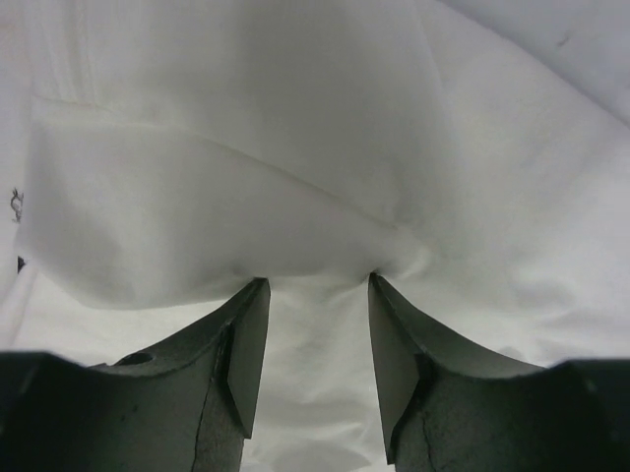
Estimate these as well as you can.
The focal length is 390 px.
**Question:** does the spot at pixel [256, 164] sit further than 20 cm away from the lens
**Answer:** nope

